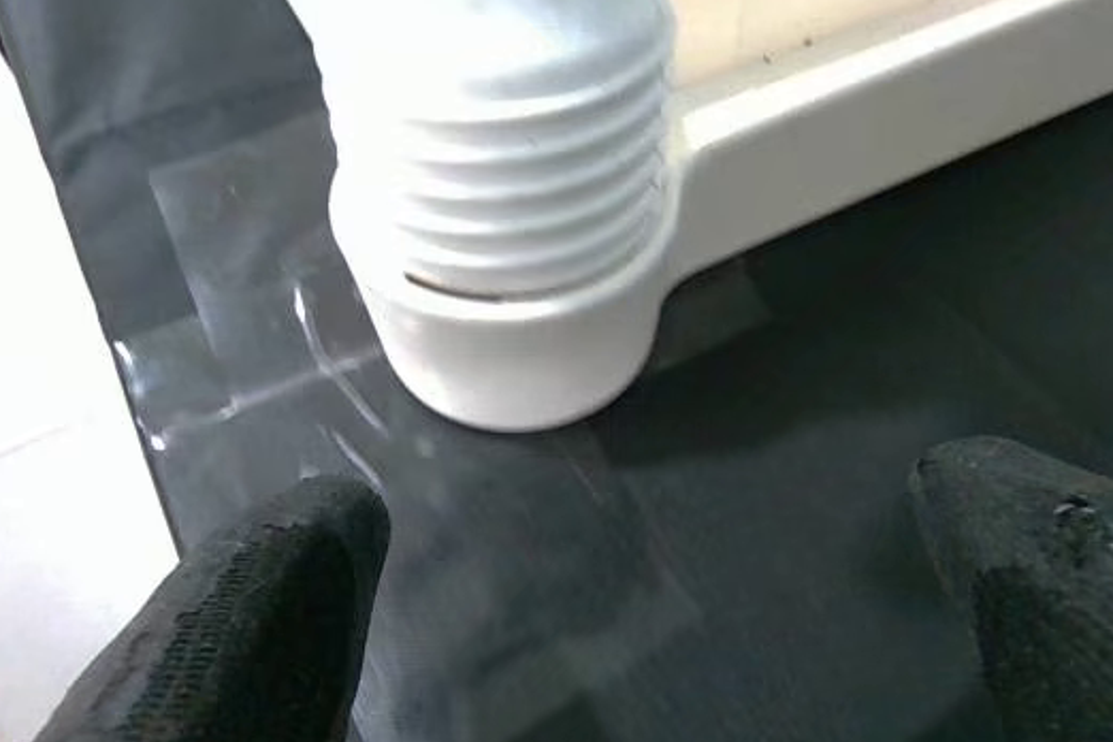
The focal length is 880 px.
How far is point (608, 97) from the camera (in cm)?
11.3
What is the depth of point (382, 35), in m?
0.11
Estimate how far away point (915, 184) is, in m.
0.21
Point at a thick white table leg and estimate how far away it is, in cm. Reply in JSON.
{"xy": [487, 18], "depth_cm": 10.5}
